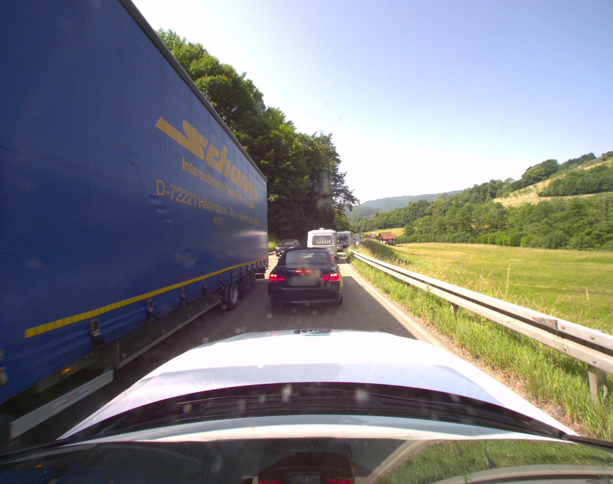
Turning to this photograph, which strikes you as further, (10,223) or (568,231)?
(568,231)

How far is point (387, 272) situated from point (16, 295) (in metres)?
7.40

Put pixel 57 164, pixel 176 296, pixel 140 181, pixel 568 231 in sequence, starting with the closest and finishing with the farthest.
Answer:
pixel 57 164, pixel 140 181, pixel 176 296, pixel 568 231

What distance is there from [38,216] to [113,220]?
46cm

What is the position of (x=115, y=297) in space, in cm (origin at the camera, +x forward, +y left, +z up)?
(211, 172, -50)

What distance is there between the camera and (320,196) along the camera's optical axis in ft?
156

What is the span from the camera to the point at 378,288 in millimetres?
7182

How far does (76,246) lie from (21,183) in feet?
2.29

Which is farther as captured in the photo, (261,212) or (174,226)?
(261,212)

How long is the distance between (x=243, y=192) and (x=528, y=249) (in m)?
97.7

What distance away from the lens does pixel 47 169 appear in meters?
1.86

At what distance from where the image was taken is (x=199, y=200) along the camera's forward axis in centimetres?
374

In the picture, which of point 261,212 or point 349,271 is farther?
point 349,271

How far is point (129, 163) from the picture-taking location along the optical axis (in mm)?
2348

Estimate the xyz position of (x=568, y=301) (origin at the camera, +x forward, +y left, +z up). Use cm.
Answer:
(2109, -2431, -543)

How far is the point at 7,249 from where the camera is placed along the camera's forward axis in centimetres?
187

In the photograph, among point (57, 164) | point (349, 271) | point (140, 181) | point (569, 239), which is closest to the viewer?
point (57, 164)

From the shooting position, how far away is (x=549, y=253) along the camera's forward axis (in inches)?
2267

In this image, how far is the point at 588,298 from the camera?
871 inches

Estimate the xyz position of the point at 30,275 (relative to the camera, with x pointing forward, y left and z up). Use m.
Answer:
(1.87, 2.19, -0.27)

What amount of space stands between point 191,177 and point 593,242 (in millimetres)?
102037

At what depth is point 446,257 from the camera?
212ft

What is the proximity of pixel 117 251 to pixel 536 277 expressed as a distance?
48.3 m
